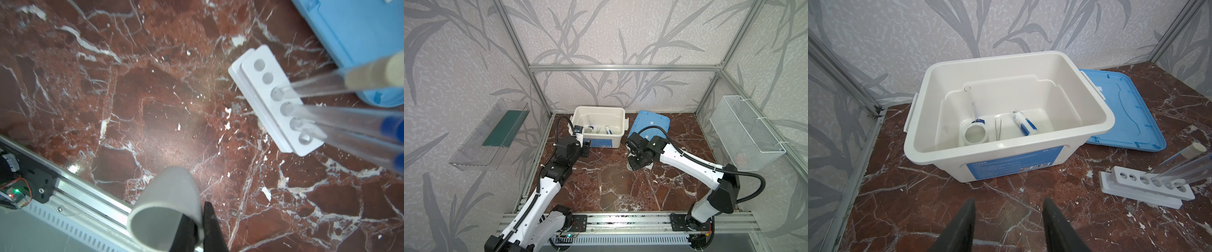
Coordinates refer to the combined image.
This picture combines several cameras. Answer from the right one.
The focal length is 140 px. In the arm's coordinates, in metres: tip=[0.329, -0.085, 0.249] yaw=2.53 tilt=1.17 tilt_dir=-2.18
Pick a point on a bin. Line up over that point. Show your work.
Bin: at (930, 153)
Where the gripper would land: (1008, 237)
Offset right in the picture ~ -0.106 m
Offset up in the picture ~ 0.077 m
Picture right, in the arm's axes = (cos(yaw), sin(yaw)) = (cos(2.53), sin(2.53)) = (-0.819, 0.574)
Picture up, in the arm's axes = (-sin(yaw), cos(yaw)) = (-0.574, -0.819)
Move = offset right * picture right + offset up * picture up = -0.106 * (-0.819, 0.574) + 0.077 * (-0.574, -0.819) = (0.043, -0.124) m
New position = tip + move = (0.329, -0.085) + (0.043, -0.124) = (0.372, -0.209) m
Distance to move = sqrt(0.043**2 + (-0.124)**2) = 0.131 m
Lined up before moving (within 0.02 m)? 0.131 >= 0.02, so no
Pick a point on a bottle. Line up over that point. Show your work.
Bottle: at (1024, 123)
Where the gripper would land: (1008, 237)
Offset right in the picture ~ 0.046 m
Offset up in the picture ~ 0.241 m
Picture right, in the arm's axes = (cos(yaw), sin(yaw)) = (cos(2.53), sin(2.53)) = (-0.819, 0.574)
Picture up, in the arm's axes = (-sin(yaw), cos(yaw)) = (-0.574, -0.819)
Move = offset right * picture right + offset up * picture up = 0.046 * (-0.819, 0.574) + 0.241 * (-0.574, -0.819) = (-0.176, -0.171) m
New position = tip + move = (0.329, -0.085) + (-0.176, -0.171) = (0.153, -0.256) m
Distance to move = sqrt((-0.176)**2 + (-0.171)**2) = 0.245 m
Lined up before moving (within 0.02 m)? 0.245 >= 0.02, so no
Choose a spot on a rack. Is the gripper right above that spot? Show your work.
Rack: at (1110, 178)
Where the gripper would land: (1008, 237)
Offset right in the picture ~ 0.230 m
Offset up in the picture ~ 0.098 m
Picture right, in the arm's axes = (cos(yaw), sin(yaw)) = (cos(2.53), sin(2.53)) = (-0.819, 0.574)
Picture up, in the arm's axes = (-sin(yaw), cos(yaw)) = (-0.574, -0.819)
Move = offset right * picture right + offset up * picture up = 0.230 * (-0.819, 0.574) + 0.098 * (-0.574, -0.819) = (-0.245, 0.052) m
New position = tip + move = (0.329, -0.085) + (-0.245, 0.052) = (0.084, -0.033) m
Distance to move = sqrt((-0.245)**2 + 0.052**2) = 0.250 m
Lined up (within 0.02 m)? 0.250 >= 0.02, so no
